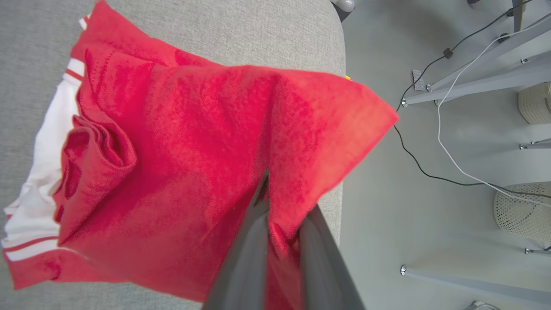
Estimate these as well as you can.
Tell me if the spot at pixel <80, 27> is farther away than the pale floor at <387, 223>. Nope.
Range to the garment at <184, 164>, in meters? 0.124 meters.
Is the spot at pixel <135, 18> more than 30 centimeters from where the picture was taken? Nope.
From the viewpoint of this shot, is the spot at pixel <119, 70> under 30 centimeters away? Yep.
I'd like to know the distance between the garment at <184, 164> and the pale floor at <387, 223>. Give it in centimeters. 97.2 centimeters.
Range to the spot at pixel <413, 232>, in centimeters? 93.5 centimeters.
